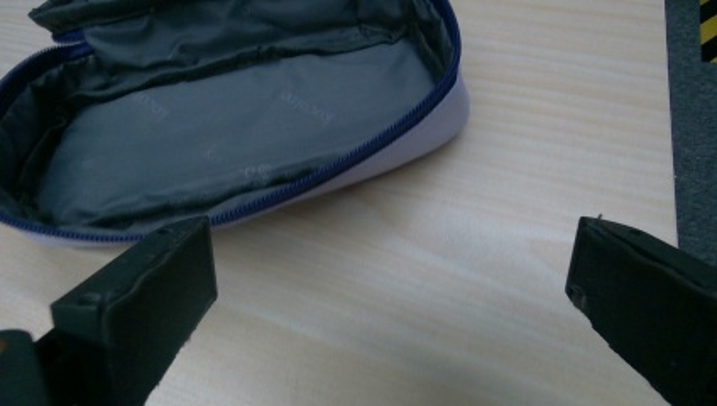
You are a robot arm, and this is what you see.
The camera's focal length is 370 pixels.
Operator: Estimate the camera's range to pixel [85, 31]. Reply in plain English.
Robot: Its depth is about 7.9 in.
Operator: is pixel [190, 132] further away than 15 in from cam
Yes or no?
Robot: No
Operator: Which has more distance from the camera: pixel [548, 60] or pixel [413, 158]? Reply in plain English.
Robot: Pixel [548, 60] is more distant.
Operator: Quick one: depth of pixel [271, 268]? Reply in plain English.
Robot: I'd say 6.5 in.
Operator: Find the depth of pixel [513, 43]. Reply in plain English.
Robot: 8.6 in from the camera.
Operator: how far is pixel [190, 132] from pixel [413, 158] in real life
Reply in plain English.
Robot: 4.8 in or so.
